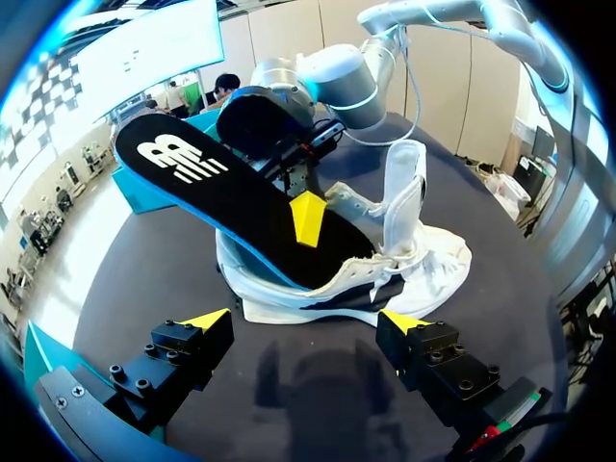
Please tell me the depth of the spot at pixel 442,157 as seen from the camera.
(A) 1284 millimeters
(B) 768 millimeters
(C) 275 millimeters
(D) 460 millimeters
(D) 460 millimeters
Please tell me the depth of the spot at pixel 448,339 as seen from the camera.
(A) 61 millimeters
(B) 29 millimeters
(A) 61 millimeters
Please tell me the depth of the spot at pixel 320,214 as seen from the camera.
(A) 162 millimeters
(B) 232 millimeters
(A) 162 millimeters
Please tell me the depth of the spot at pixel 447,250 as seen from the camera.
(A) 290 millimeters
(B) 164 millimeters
(B) 164 millimeters
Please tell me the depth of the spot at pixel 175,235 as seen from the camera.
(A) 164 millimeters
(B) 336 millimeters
(B) 336 millimeters
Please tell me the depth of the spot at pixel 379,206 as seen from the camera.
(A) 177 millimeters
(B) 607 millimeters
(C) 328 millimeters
(A) 177 millimeters
